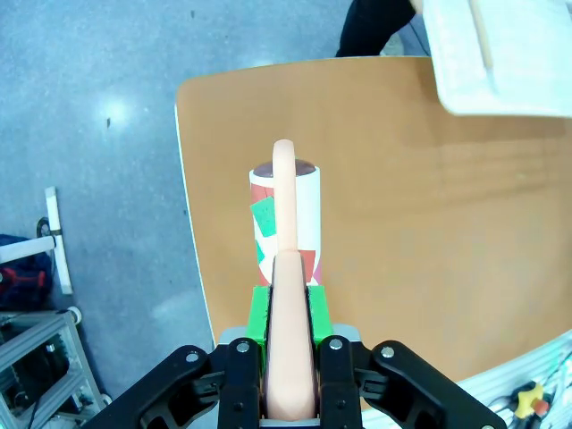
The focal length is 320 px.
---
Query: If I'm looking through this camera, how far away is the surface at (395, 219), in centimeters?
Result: 47.9 cm
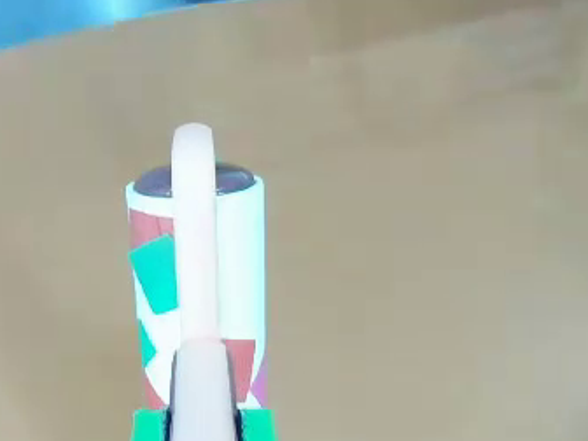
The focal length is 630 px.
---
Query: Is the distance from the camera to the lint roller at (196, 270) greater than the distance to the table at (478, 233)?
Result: no
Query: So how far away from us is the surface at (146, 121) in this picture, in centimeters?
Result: 50.9 cm
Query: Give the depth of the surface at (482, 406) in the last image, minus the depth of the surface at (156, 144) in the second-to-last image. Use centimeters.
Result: -67.4 cm
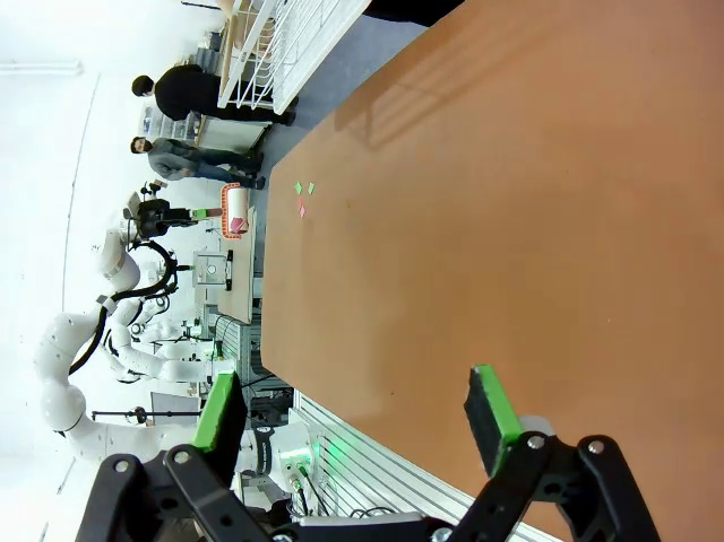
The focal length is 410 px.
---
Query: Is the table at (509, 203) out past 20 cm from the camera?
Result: yes
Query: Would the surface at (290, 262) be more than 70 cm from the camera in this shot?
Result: yes
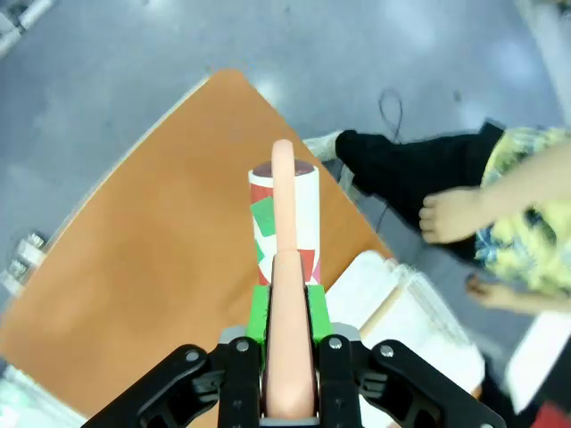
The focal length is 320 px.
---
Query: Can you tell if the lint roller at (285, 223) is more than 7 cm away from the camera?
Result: yes
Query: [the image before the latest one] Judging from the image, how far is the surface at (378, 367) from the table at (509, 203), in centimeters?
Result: 33.1 cm
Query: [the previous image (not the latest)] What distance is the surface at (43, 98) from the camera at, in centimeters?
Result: 258.2 cm
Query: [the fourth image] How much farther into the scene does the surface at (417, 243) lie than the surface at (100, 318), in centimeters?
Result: 126.1 cm
